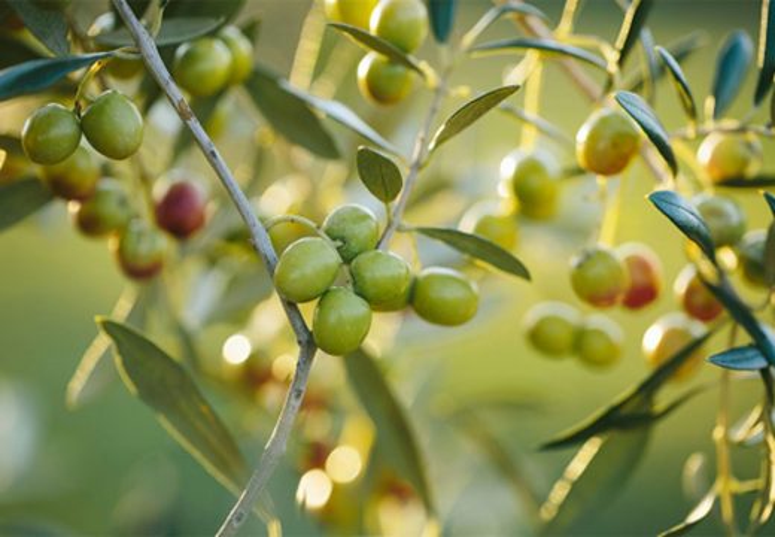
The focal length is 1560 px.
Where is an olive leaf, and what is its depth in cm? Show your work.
Location: (477, 249)
Edges: (412, 228), (529, 273)
Span in the image = √((529 - 412)² + (273 - 228)²) = 125 px
True span ≈ 4.0 cm
Distance from the camera = focal length × true span / span in the image = 1560 × 4.0 / 125 = 49.9 cm
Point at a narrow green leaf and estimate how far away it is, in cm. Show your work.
Location: (176, 403)
Edges: (103, 318), (242, 481)
Span in the image = √((242 - 103)² + (481 - 318)²) = 214 px
True span ≈ 6.8 cm
Distance from the camera = focal length × true span / span in the image = 1560 × 6.8 / 214 = 49.6 cm
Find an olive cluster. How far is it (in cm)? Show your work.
Location: (364, 281)
Edges: (277, 263), (477, 305)
Span in the image = √((477 - 277)² + (305 - 263)²) = 204 px
True span ≈ 6.0 cm
Distance from the camera = focal length × true span / span in the image = 1560 × 6.0 / 204 = 45.9 cm
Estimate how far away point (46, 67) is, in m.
0.443
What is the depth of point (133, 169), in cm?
61.5
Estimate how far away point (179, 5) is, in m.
0.549
